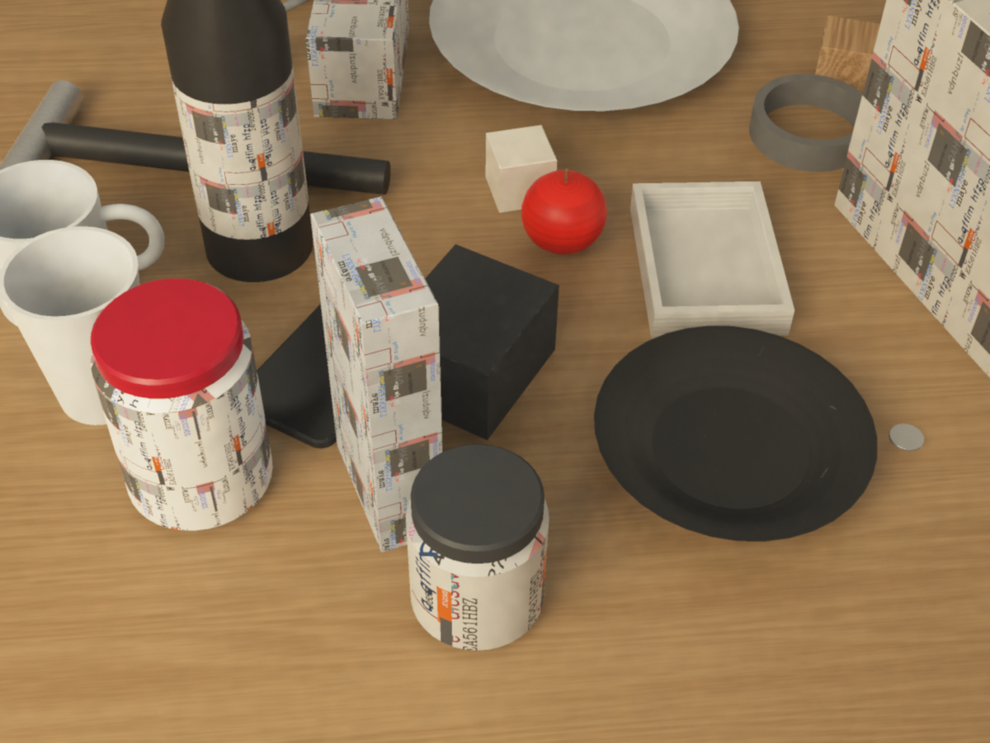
So which is further, the box at (379,358) or the block at (516,163)?
[1] the block
[2] the box
[1]

I'd like the distance from the camera to point (112,368).
[1] 154.8 cm
[2] 71.1 cm
[3] 32.6 cm
[4] 337.2 cm
[2]

Camera-to-point (327,689) range?
[1] 42.3 cm
[2] 24.5 cm
[3] 14.2 cm
[4] 73.1 cm
[4]

From this vantage point, how far off is point (815,693)?
[1] 73.3 cm
[2] 139.8 cm
[1]

depth of point (726,496)
[1] 18.5 cm
[2] 81.7 cm
[3] 8.8 cm
[4] 38.9 cm
[2]

nearer the camera? point (457,193) or point (289,451)
[1] point (289,451)
[2] point (457,193)
[1]

From this vantage point, how far off is point (633,470)?
[1] 81.6 cm
[2] 44.6 cm
[1]

Distance of point (457,193) relative to the box at (379,358)?
[1] 18.9 cm
[2] 36.0 cm
[2]

